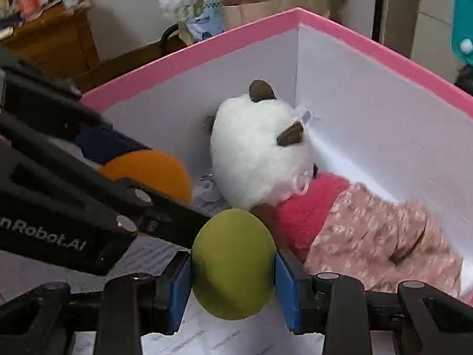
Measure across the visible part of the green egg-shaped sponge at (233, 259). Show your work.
Real size ≈ 4.2 cm
Endpoints: (233, 209), (233, 319)
Apparent size = 319 − 209 = 110 px
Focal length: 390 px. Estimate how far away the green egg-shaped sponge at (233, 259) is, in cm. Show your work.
Distance from the camera = focal length × real size / apparent size = 390 × 4.2 / 110 = 14.9 cm
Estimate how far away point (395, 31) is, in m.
1.074
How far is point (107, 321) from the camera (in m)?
0.074
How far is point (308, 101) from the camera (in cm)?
30.7
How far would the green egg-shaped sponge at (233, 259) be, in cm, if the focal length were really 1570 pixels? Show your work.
Distance from the camera = focal length × real size / apparent size = 1570 × 4.2 / 110 = 59.9 cm
